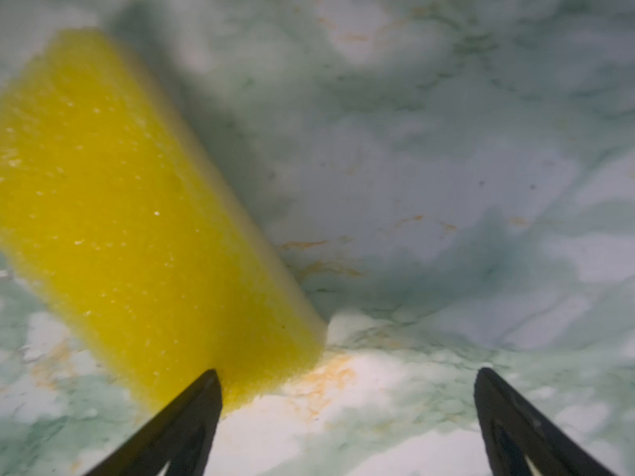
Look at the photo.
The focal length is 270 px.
**Question:** The spot at pixel (x=49, y=424) vs the spot at pixel (x=486, y=295): how much deeper into the scene is the first? [millimetres]
**Answer:** about 51 mm

**Question:** What's the range from the camera to the spot at pixel (x=415, y=321)? [millimetres]
**Answer:** about 106 mm

**Question:** Guess how far the spot at pixel (x=518, y=238) is from the lens. [millimetres]
**Answer:** about 90 mm

**Question:** If I'm looking through this camera, how far away is the spot at pixel (x=31, y=190)? [millimetres]
**Answer:** about 94 mm

**Question:** Identify whichever of the spot at pixel (x=434, y=370) and the spot at pixel (x=497, y=55) lies farther from the camera.
**Answer:** the spot at pixel (x=434, y=370)

**Question:** Work out how far the spot at pixel (x=497, y=55) is from the spot at pixel (x=415, y=321). [millimetres]
**Answer:** about 92 mm

**Question:** How far apart, point to point, are the spot at pixel (x=49, y=424) and the spot at pixel (x=518, y=238)? [millimetres]
**Answer:** about 228 mm

